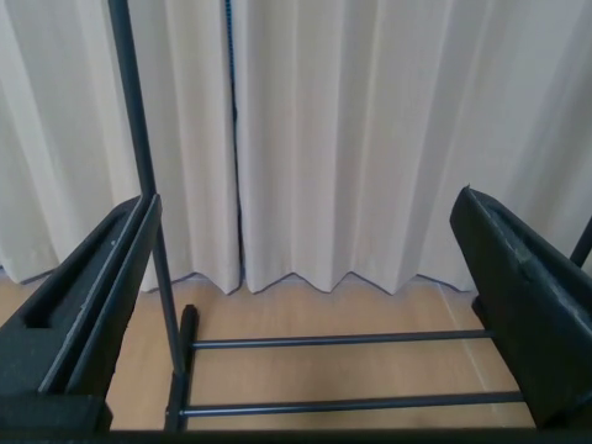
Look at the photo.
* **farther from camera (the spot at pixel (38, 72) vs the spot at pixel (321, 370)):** the spot at pixel (321, 370)
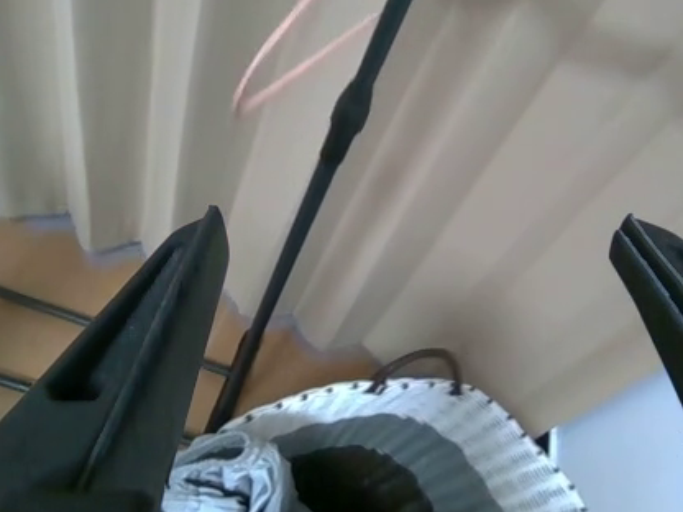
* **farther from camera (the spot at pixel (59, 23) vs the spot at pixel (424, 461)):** the spot at pixel (424, 461)
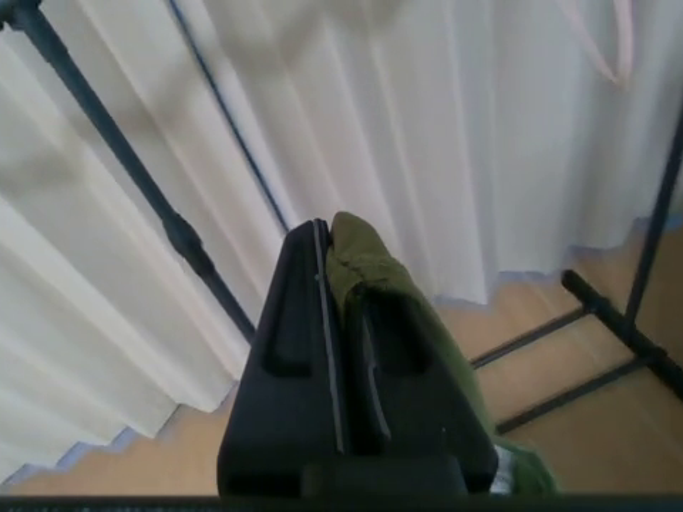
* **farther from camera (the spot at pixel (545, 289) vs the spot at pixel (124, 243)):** the spot at pixel (545, 289)
